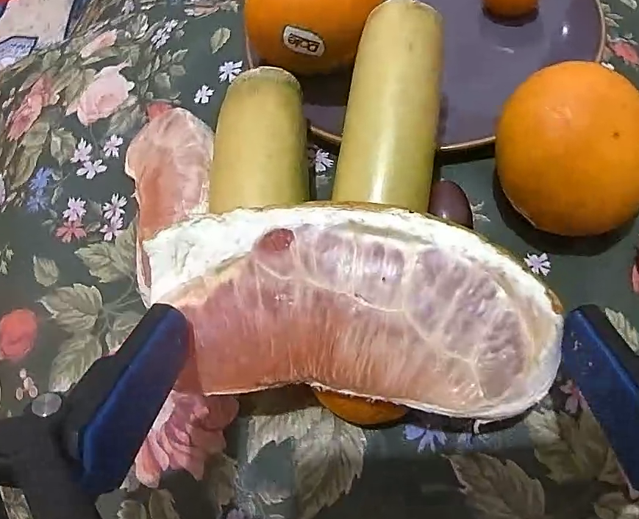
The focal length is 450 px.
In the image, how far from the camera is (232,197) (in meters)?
0.151

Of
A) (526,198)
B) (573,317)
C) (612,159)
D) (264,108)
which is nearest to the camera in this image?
(573,317)

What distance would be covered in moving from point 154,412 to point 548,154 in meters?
0.130

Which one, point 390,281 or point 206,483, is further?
point 206,483

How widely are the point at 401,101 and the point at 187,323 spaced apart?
9.9 centimetres

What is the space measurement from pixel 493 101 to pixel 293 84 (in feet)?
0.290

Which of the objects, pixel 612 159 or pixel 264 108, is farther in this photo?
pixel 264 108

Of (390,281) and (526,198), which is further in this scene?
(526,198)

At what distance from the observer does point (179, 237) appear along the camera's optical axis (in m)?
0.124

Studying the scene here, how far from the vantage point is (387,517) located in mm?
118

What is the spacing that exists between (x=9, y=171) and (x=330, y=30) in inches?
8.19

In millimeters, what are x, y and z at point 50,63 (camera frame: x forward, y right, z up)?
(275, -210, 135)

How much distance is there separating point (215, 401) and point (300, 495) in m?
0.042

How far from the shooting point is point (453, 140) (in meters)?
0.170

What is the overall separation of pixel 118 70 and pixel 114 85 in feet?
0.052

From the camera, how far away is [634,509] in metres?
0.096

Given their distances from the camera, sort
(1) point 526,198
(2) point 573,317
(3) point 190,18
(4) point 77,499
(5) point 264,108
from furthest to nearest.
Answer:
(3) point 190,18, (5) point 264,108, (1) point 526,198, (2) point 573,317, (4) point 77,499

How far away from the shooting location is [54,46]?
0.296 metres

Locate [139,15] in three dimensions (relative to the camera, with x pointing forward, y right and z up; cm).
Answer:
(27.5, -13.7, 16.8)

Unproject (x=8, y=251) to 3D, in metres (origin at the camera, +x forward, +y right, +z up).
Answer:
(0.185, -0.154, -0.004)

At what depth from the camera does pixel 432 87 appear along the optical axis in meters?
0.149

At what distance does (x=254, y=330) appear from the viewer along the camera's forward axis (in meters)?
0.114

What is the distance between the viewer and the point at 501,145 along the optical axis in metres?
0.140
